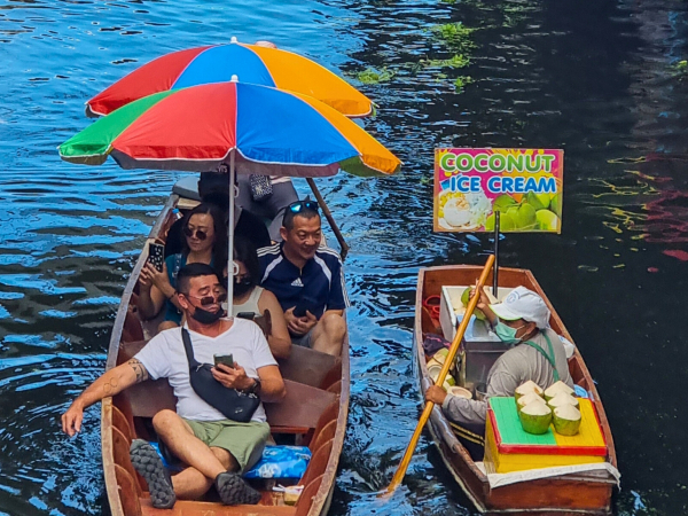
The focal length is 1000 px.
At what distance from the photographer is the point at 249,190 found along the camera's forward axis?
1032 centimetres

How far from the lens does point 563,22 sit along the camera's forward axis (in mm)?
24435

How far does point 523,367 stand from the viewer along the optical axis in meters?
7.05

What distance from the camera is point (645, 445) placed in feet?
27.5

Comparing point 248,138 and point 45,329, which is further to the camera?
point 45,329

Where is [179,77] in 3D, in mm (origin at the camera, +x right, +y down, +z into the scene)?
(-1322, -1450, 8022)

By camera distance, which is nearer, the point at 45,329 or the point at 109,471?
the point at 109,471

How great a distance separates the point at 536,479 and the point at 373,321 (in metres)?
3.93

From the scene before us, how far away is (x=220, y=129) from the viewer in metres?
6.45

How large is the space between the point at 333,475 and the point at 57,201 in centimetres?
802

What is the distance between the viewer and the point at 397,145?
15.6 m

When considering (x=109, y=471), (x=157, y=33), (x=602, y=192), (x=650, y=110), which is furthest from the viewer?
(x=157, y=33)

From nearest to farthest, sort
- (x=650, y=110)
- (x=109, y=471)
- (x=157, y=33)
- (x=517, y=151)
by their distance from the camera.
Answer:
(x=109, y=471) < (x=517, y=151) < (x=650, y=110) < (x=157, y=33)

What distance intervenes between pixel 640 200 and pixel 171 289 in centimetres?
793

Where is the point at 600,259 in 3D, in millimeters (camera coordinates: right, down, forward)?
(3018, 20, 11832)

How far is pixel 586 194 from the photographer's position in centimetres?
1384

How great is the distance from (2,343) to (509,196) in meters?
5.00

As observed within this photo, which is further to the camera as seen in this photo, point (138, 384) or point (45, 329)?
point (45, 329)

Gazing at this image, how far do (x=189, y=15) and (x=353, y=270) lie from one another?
14.3 metres

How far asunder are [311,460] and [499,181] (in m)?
2.66

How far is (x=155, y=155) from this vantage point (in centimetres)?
632

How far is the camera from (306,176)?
7.58m

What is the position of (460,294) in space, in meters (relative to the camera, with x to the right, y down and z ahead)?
(1.02, 0.32, 8.77)
